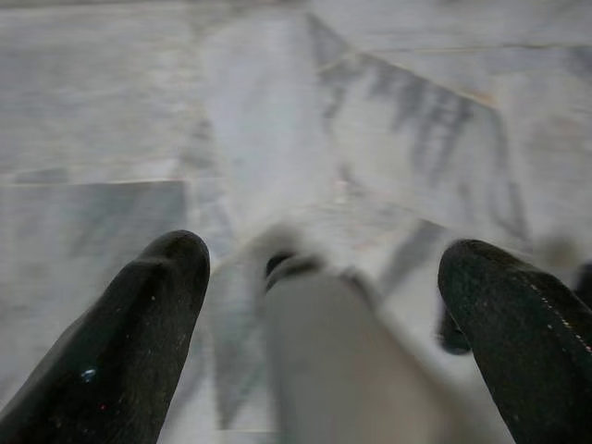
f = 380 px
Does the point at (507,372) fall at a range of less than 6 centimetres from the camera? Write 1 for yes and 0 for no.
0
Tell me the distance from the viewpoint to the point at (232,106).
I'd say 65.7 centimetres.
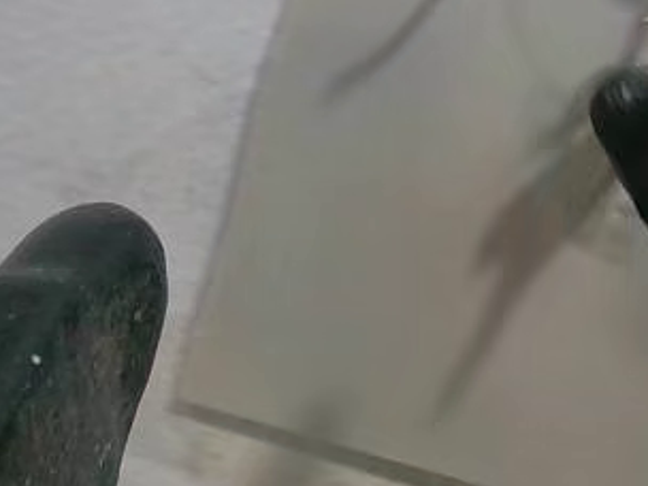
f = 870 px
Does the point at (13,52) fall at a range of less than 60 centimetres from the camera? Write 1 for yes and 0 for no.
1
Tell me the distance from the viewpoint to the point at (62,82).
I'd say 27.6 centimetres.
